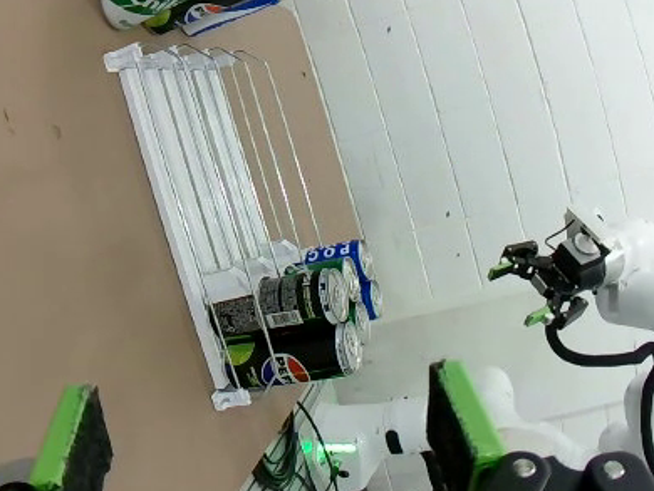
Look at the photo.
Depth comparison between the surface at <436, 322> and the surface at <488, 12>: which is farther?
That would be the surface at <436, 322>.
Depth comparison between the surface at <265, 362> and the surface at <592, 180>: which is farther?
That would be the surface at <592, 180>.
Depth comparison between the surface at <186, 29> and the surface at <428, 312>: which is farther?
That would be the surface at <428, 312>.
What depth would a depth sensor at the camera report for the surface at <406, 129>? A rough figure will do.
Its depth is about 1.7m.
distance the surface at <592, 180> and the surface at <488, 12>
A rough figure will do.
Somewhere around 0.5m.
How far does the surface at <265, 362> sit from the surface at <406, 129>? A rough figure will do.
About 1.2m.
